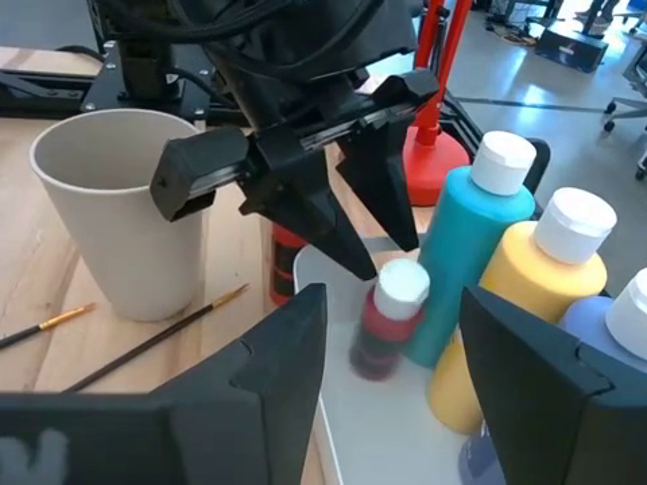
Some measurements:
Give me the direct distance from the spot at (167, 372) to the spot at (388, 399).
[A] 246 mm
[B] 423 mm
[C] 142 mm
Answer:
C
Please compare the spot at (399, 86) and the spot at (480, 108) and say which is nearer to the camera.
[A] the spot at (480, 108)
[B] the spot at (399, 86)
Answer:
B
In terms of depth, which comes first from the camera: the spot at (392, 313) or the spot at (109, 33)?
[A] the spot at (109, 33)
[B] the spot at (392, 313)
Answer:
B
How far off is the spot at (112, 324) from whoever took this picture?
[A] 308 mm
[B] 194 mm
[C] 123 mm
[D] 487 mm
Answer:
A
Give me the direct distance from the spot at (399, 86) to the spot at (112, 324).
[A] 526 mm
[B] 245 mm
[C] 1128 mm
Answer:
B
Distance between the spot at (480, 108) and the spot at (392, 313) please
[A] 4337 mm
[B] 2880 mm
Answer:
B
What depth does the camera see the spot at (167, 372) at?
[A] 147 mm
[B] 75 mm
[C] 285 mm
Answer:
C
